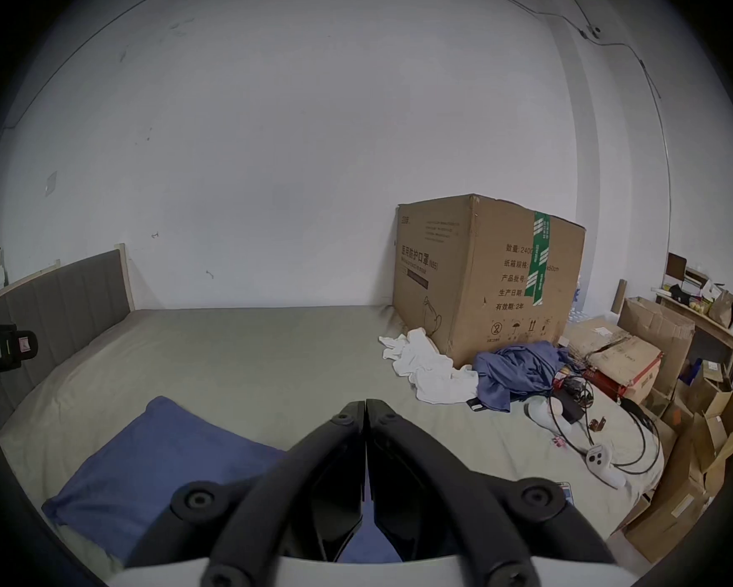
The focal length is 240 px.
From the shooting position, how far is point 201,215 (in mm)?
924

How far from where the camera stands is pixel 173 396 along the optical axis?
1.435 ft

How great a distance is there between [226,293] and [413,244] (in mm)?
914

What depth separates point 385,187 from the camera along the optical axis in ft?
3.413

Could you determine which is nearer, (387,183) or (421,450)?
(421,450)

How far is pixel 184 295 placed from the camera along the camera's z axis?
1.011m

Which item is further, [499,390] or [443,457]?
[499,390]

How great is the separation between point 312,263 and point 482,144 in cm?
110.3

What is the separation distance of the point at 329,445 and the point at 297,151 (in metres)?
1.140

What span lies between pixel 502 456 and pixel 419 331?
1.473 feet

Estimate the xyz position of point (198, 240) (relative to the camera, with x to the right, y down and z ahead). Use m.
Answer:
(-0.822, -0.263, 0.955)

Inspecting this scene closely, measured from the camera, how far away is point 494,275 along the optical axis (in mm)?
564

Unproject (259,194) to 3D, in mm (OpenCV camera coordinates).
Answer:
(-489, -453, 952)

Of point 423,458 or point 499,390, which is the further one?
point 499,390

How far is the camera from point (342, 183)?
3.294 ft

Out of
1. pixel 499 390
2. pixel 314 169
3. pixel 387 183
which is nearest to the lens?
pixel 499 390

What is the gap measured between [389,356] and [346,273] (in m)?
0.540

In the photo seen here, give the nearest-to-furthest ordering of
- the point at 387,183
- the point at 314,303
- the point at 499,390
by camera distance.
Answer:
the point at 499,390 < the point at 387,183 < the point at 314,303

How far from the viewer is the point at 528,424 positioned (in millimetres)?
412

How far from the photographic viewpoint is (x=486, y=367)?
1.759 feet

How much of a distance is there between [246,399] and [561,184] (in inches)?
79.84

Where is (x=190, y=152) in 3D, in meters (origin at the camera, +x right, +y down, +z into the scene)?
(-0.860, -0.690, 0.812)

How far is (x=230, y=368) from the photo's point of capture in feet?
1.960
